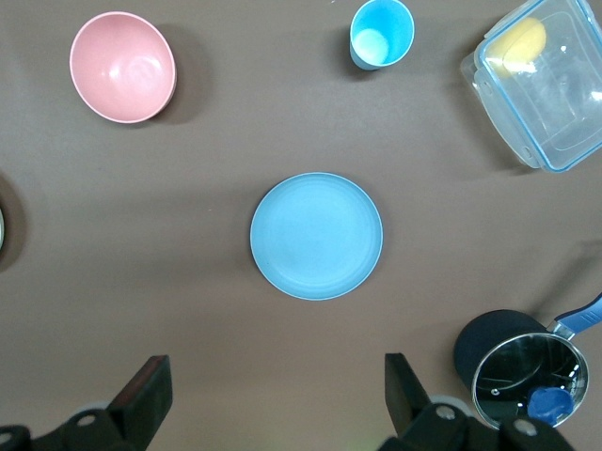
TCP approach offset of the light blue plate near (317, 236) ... 0.411 meters.
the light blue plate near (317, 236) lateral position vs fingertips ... 0.037 meters right.
